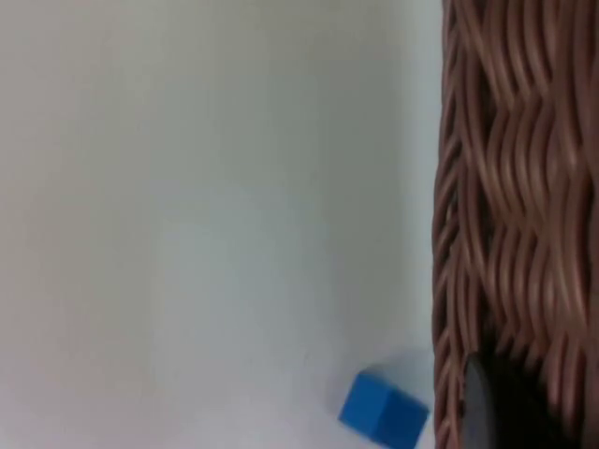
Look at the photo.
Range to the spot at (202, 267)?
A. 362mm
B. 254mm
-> B
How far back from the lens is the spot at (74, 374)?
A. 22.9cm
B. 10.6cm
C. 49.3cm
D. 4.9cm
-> A
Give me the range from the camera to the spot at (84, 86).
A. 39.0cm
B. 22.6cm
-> B
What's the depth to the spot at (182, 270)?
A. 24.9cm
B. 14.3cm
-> A
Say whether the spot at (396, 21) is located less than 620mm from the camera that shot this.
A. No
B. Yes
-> B
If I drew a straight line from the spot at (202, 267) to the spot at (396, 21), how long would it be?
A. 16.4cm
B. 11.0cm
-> A
